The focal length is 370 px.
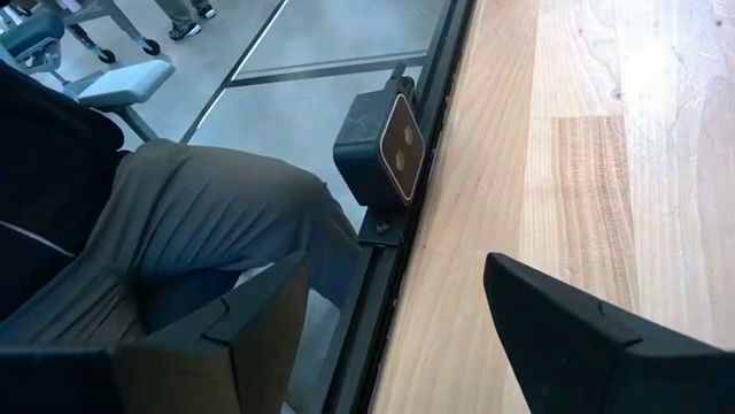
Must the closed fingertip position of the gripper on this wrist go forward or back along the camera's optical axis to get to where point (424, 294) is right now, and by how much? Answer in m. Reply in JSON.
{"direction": "forward", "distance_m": 0.069}

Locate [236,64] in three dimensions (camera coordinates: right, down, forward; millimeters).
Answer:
(-799, -864, 2288)

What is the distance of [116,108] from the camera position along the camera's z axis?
0.697 metres

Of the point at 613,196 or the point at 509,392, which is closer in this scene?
the point at 509,392

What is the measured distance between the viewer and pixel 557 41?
25.0 cm

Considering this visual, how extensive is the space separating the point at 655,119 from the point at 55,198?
71.5cm

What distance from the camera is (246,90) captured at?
6.732 feet

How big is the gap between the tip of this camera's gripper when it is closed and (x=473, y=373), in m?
0.072

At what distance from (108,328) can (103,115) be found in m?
0.394

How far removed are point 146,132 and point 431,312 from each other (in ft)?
2.663

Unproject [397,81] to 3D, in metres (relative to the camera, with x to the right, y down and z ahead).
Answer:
(0.018, -0.070, 0.209)

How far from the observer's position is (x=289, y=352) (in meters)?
0.089

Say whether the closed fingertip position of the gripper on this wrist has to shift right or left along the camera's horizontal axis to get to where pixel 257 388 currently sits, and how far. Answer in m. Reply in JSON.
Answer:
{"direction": "left", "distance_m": 0.031}

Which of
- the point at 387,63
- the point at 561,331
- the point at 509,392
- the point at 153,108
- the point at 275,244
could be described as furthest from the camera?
the point at 153,108

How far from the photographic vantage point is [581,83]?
0.727 feet

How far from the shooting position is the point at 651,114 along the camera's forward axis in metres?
0.193

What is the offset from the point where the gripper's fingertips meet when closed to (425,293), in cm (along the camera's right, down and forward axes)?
(1.8, 2.4, 6.9)

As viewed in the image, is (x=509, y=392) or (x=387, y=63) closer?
(x=509, y=392)

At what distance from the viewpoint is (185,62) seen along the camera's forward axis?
2.570 meters

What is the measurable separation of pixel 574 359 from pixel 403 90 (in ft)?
0.584

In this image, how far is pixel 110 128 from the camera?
70.6 cm

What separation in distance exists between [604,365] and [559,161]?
15.7cm

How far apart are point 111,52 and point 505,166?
3538mm

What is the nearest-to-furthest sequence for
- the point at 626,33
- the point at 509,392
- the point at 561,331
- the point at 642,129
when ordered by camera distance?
1. the point at 561,331
2. the point at 509,392
3. the point at 642,129
4. the point at 626,33

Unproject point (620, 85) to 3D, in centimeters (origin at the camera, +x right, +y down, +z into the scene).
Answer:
(14.5, -6.8, 21.0)

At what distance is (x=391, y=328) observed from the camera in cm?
17.6

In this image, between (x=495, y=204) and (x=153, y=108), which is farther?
(x=153, y=108)
